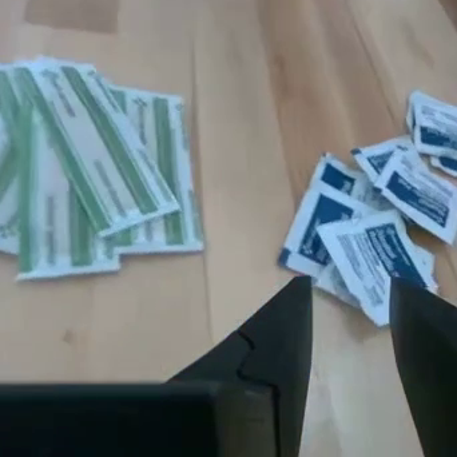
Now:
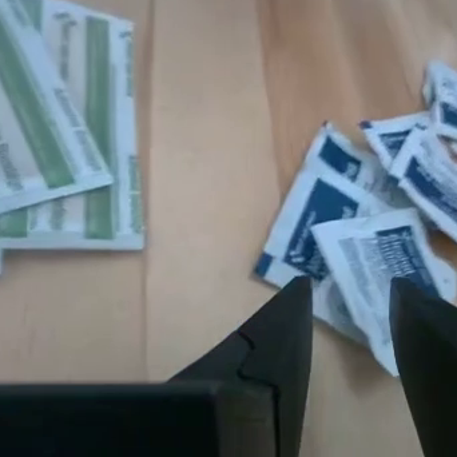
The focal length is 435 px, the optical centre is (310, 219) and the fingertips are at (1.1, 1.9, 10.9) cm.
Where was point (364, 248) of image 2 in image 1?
[357, 241]
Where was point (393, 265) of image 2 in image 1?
[381, 252]
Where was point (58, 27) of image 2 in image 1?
[136, 109]
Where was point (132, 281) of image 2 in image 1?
[198, 271]
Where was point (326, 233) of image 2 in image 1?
[328, 232]
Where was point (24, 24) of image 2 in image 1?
[117, 111]
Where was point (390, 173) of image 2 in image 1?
[375, 185]
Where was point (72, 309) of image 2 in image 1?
[164, 289]
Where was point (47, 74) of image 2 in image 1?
[134, 142]
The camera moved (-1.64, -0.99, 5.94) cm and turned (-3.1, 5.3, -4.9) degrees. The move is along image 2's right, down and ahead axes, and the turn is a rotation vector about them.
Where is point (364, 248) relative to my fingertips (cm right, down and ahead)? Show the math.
Match in image 1: (357, 241)
Lens distortion: small
Corrected for the turn = (357, 241) rotated by (3.1, -5.3, 4.9) degrees = (316, 220)
Parallax in x = 316 − 364 = -48 px
Pixels from centre = 316 − 310 = 6 px
Depth = (focal length × move right − pixels from centre × move ahead) / parallax = (435 × (-1.64) − 6 × 5.94) / (-48) = (-713.4 − 35.64) / (-48) = -749.04 / (-48) = 15.6 cm
Right of the camera = (x − centre x) × depth / focal length = (364 − 310) × 15.6 / 435 = 1.9 cm
Down from the camera = (y − centre y) × depth / focal length = (248 − 219) × 15.6 / 435 = 1.0 cm
From the fingertips = (right, down, depth) − fingertips = (1.9, 1.0, 15.6) − (1.1, 1.9, 10.9) = (0.8, -0.9, 4.7) cm
Would closing now pinch that exact spot? no
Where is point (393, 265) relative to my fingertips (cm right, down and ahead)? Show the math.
Match in image 1: (381, 252)
Lens distortion: small
Corrected for the turn = (381, 252) rotated by (3.1, -5.3, 4.9) degrees = (338, 232)
Parallax in x = 338 − 393 = -55 px
Pixels from centre = 338 − 310 = 28 px
Depth = (focal length × move right − pixels from centre × move ahead) / parallax = (435 × (-1.64) − 28 × 5.94) / (-55) = (-713.4 − 166.32) / (-55) = -879.72 / (-55) = 16.0 cm
Right of the camera = (x − centre x) × depth / focal length = (393 − 310) × 16.0 / 435 = 3.1 cm
Down from the camera = (y − centre y) × depth / focal length = (265 − 219) × 16.0 / 435 = 1.7 cm
From the fingertips = (right, down, depth) − fingertips = (3.1, 1.7, 16.0) − (1.1, 1.9, 10.9) = (2.0, -0.2, 5.1) cm
Would closing now pinch that exact spot? no
